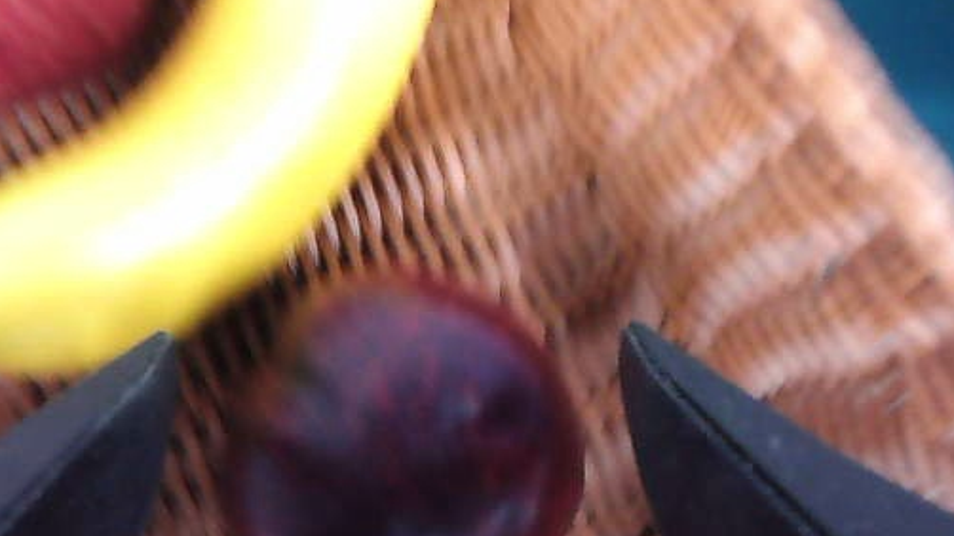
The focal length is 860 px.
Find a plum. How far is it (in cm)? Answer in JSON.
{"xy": [401, 466], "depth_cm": 12.3}
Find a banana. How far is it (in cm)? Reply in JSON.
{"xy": [118, 238], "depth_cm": 14.4}
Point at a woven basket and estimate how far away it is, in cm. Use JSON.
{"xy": [647, 130], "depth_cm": 17.7}
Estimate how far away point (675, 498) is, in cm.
10.3
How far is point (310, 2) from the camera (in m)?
0.16
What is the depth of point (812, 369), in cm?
15.8
